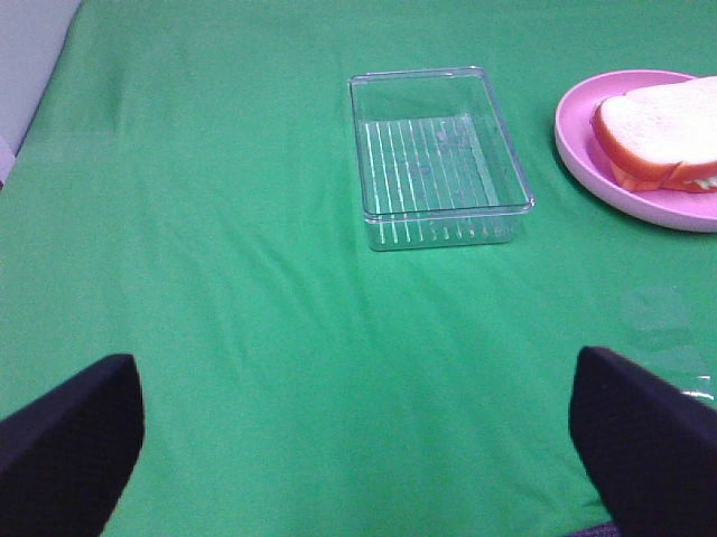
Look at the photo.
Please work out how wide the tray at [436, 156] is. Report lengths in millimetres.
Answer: 141 mm
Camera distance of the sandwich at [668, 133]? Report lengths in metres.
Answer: 0.495 m
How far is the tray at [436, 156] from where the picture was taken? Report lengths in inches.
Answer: 21.1 in
